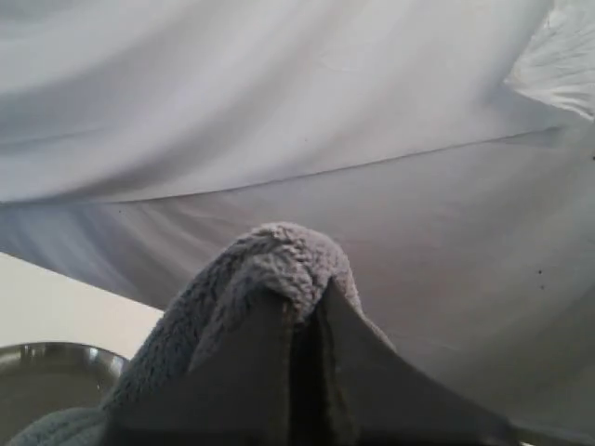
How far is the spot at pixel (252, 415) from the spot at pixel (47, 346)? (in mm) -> About 490mm.
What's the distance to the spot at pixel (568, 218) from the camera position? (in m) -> The depth is 0.868m.
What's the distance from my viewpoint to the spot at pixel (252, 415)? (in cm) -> I'd estimate 5.5cm.
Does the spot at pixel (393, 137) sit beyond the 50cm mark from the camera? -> yes
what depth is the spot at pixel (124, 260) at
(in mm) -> That's 1204mm.
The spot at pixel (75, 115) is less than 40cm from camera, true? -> no
